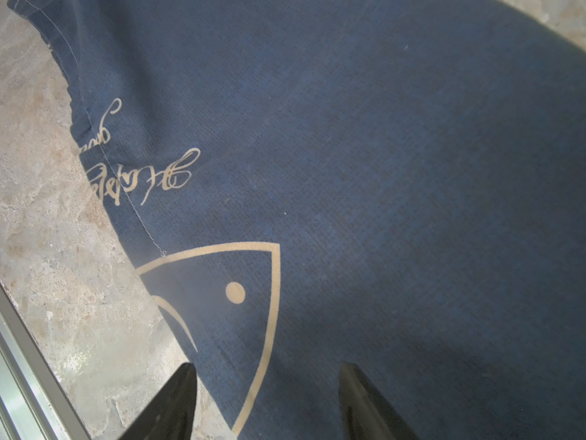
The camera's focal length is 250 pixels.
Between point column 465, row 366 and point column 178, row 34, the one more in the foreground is point column 465, row 366.
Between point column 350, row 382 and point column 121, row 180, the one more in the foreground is point column 350, row 382.
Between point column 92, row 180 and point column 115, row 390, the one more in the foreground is point column 115, row 390.
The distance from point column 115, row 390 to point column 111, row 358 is 2.1 centimeters.
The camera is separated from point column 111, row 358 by 16.4 centimeters.
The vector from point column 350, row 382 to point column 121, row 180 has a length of 19.2 centimeters.
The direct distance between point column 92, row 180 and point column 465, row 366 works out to 27.1 centimeters.
